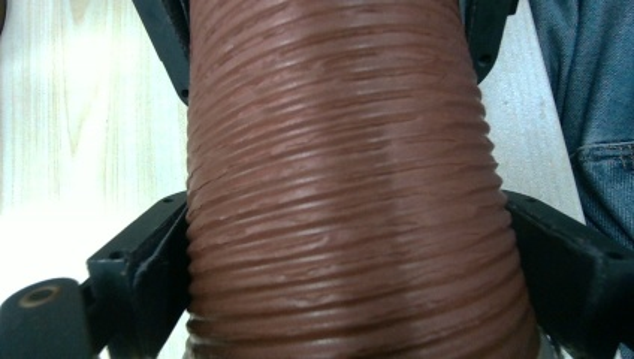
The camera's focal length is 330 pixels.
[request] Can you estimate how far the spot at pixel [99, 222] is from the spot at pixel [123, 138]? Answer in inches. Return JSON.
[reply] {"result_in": 1.9}
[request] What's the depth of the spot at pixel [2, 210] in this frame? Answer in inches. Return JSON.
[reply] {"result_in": 7.7}
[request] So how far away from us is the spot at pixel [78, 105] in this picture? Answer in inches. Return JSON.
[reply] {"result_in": 7.7}
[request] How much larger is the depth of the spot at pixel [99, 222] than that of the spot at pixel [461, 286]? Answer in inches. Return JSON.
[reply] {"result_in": 5.1}
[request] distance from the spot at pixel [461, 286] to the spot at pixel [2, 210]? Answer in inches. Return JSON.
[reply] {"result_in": 10.1}
